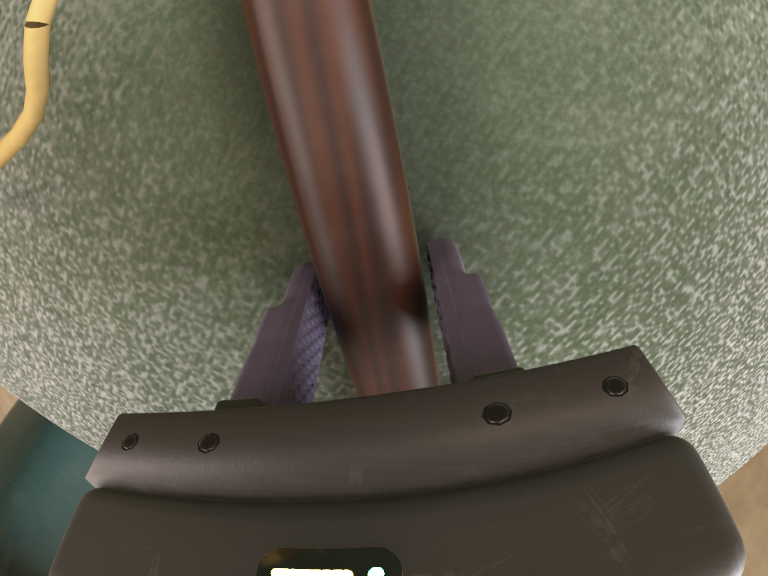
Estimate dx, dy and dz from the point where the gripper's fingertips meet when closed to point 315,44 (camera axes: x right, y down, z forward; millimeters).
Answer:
(-14, -53, -72)

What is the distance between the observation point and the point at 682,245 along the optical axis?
15.6 cm

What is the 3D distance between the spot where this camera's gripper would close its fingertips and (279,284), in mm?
46

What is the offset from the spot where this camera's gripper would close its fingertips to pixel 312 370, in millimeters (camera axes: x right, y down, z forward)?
(-19, 31, -36)

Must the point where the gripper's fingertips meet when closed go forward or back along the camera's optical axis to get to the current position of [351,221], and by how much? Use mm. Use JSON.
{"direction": "back", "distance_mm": 47}

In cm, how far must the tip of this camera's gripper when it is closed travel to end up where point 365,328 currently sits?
3.4

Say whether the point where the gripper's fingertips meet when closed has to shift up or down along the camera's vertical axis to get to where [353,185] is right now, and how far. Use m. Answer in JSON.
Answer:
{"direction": "up", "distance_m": 0.021}

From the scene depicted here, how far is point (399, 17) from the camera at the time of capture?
0.370 ft

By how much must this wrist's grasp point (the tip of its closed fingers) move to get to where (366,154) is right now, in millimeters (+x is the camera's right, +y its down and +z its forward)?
(-2, -28, -56)

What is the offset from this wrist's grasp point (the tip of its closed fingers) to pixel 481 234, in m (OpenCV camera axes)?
(0.042, -0.016, 0.003)

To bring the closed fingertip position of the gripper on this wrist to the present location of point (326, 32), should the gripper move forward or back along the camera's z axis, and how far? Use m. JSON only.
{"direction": "back", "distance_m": 0.073}

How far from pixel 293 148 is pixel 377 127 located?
0.073 feet

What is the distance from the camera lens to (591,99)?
0.125m

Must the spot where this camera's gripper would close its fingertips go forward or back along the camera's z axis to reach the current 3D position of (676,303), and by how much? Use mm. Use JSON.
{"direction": "forward", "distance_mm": 21}

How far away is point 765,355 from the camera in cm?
20.1

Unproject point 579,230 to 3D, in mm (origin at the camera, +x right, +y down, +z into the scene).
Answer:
(84, -25, 154)

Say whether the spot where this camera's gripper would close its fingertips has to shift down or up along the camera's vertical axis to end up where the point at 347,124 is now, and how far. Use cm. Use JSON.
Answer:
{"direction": "up", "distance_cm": 3.5}

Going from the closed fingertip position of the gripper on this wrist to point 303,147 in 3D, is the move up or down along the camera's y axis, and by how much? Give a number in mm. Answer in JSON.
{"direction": "up", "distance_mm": 30}

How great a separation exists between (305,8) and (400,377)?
0.385 ft

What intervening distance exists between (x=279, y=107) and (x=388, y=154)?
0.031 metres
